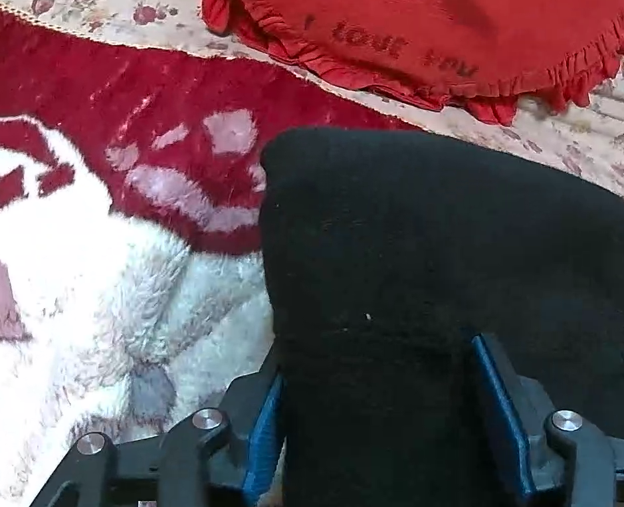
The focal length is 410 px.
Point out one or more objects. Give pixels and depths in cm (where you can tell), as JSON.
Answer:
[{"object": "black fleece pants", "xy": [444, 277], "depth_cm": 11.4}, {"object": "red-and-white plush blanket", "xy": [25, 244]}]

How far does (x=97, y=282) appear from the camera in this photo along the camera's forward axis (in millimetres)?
142

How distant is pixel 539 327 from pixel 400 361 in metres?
0.059

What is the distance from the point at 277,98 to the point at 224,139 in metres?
0.050

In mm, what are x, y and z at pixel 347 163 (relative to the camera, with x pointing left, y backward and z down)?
(-10, -118, -26)

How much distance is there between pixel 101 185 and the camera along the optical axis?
0.167 metres

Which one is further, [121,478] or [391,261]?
[391,261]

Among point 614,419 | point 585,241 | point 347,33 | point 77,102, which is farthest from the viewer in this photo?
point 347,33

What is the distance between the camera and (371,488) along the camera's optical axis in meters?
0.088

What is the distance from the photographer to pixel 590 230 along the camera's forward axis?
0.459 ft

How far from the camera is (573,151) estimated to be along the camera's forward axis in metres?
0.352

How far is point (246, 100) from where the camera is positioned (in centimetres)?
20.4

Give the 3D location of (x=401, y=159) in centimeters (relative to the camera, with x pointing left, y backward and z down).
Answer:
(-2.7, -12.3, -2.9)

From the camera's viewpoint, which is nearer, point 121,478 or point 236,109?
point 121,478

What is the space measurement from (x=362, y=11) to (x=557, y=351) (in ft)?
0.791

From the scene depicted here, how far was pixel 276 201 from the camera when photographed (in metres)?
0.120

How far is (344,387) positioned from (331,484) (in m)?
0.025

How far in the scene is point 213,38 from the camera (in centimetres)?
31.3
